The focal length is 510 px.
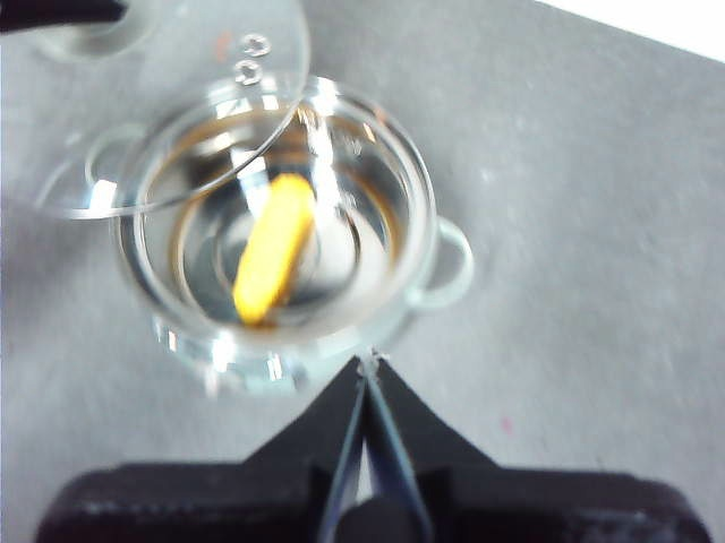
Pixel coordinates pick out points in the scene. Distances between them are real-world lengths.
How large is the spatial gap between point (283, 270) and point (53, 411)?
0.245 meters

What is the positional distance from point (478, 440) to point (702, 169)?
406mm

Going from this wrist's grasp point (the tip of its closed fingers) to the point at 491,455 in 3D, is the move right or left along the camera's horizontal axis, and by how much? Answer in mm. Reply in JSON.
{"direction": "right", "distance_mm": 106}

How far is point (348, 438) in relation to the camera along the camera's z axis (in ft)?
0.298

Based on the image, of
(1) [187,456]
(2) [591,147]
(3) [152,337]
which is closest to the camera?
(1) [187,456]

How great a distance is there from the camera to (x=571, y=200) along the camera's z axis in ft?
1.829

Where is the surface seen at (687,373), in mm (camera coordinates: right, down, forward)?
(305, 101, 496)

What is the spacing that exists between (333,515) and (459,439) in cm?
2.5

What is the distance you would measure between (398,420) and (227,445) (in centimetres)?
39.9

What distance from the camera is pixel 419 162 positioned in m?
0.395

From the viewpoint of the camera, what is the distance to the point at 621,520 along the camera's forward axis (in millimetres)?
54

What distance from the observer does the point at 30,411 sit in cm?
44.6

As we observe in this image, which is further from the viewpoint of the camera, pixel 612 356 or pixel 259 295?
pixel 612 356

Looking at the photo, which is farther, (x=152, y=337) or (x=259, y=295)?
(x=152, y=337)

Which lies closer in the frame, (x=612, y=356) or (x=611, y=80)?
(x=612, y=356)

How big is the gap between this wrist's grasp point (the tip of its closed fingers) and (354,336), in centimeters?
24.0

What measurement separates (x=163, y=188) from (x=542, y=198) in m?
0.381

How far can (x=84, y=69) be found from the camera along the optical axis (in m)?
0.578

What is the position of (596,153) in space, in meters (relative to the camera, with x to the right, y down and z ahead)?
(0.255, -0.132, 0.581)

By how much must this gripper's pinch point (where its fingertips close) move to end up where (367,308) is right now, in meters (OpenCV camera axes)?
(-0.004, -0.002, 0.240)

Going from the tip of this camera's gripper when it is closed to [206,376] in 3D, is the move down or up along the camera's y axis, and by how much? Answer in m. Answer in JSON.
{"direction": "down", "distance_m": 0.068}

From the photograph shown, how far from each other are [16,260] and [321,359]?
0.335 metres

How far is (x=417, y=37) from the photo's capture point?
0.626 metres

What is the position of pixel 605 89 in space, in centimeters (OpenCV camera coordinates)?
(28.0, -21.6, 61.4)

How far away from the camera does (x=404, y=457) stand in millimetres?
83

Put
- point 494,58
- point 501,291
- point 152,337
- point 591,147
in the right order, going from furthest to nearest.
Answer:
point 494,58, point 591,147, point 501,291, point 152,337

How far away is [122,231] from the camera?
1.211 ft
